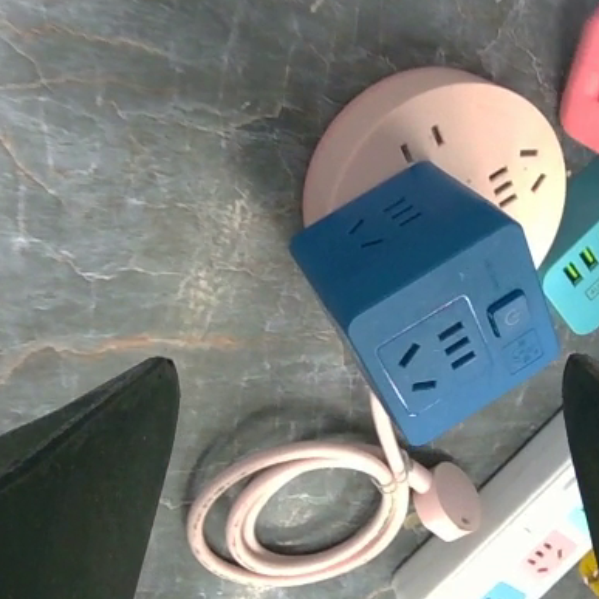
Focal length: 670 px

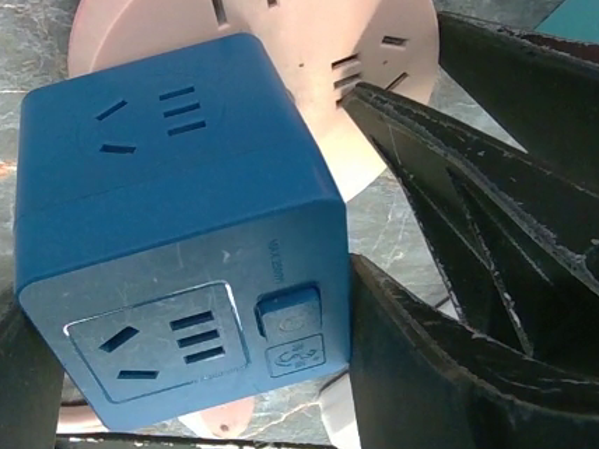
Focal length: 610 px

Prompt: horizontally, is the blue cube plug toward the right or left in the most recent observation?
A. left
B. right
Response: A.

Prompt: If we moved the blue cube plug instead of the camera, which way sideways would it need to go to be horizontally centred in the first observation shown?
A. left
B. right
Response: A.

